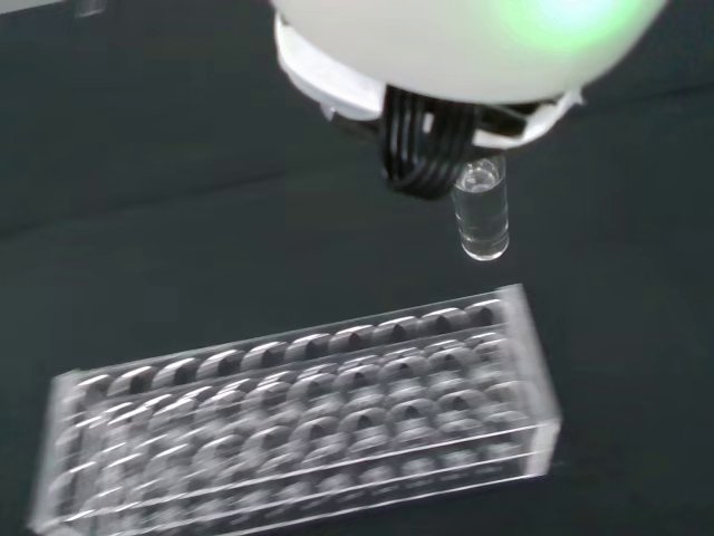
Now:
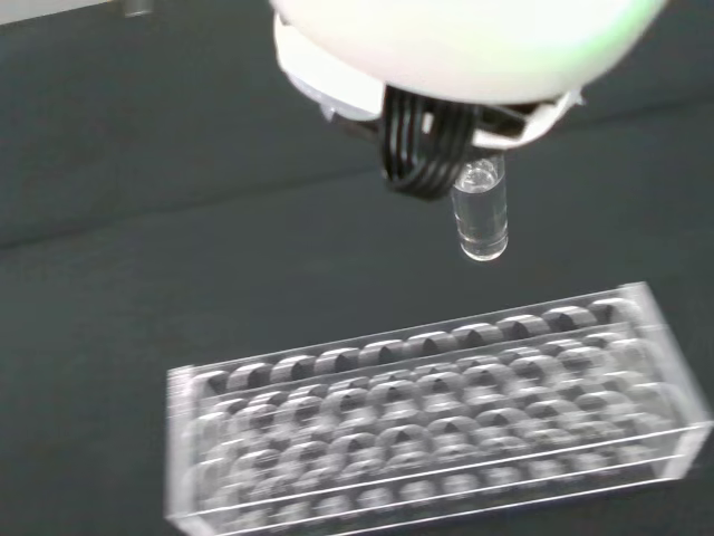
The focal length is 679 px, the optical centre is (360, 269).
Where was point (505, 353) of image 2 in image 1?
[391, 354]
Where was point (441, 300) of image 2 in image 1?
[333, 303]
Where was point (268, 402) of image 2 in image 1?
[151, 407]
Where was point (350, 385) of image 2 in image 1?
[234, 389]
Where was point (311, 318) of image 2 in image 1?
[205, 322]
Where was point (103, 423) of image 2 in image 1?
out of view
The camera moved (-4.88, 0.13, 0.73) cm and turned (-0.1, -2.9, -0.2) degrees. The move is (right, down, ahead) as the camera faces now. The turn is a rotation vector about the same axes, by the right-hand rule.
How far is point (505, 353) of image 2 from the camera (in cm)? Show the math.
In image 1: (391, 354)
Lens distortion: small
Without the rotation = (391, 354) rotated by (0.1, 2.9, 0.2) degrees = (425, 353)
Disparity in x = 425 - 505 = -80 px
Pixels from centre = 425 - 360 = 65 px
Depth = (focal length * move right - pixels from centre * move ahead) / disparity = (679 * (-4.88) - 65 * 0.73) / (-80) = (-3313.52 - 47.45) / (-80) = -3360.97 / (-80) = 42.0 cm
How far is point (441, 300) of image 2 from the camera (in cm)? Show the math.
In image 1: (333, 303)
Lens distortion: small
Without the rotation = (333, 303) rotated by (0.1, 2.9, 0.2) degrees = (367, 302)
Disparity in x = 367 - 441 = -74 px
Pixels from centre = 367 - 360 = 7 px
Depth = (focal length * move right - pixels from centre * move ahead) / disparity = (679 * (-4.88) - 7 * 0.73) / (-74) = (-3313.52 - 5.11) / (-74) = -3318.63 / (-74) = 44.8 cm
